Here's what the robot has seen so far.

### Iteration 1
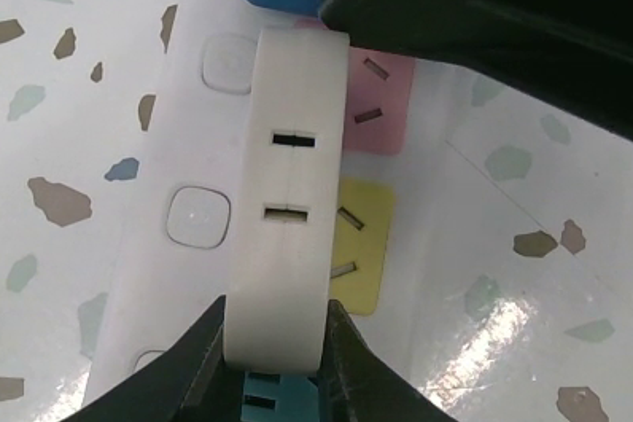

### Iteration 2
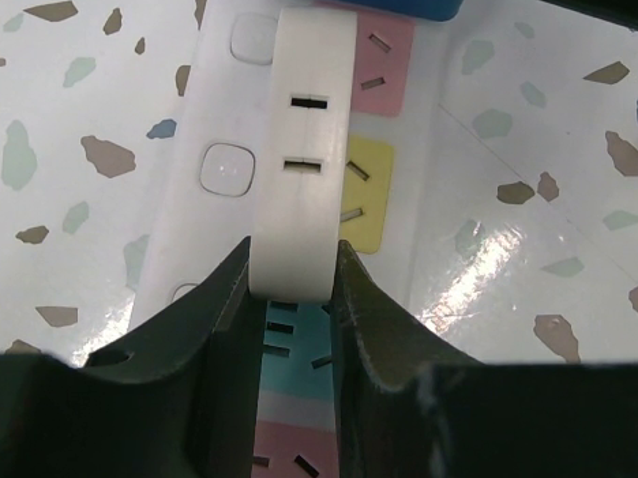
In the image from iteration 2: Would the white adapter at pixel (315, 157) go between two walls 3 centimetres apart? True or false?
true
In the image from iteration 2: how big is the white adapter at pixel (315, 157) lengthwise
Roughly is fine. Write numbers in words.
six centimetres
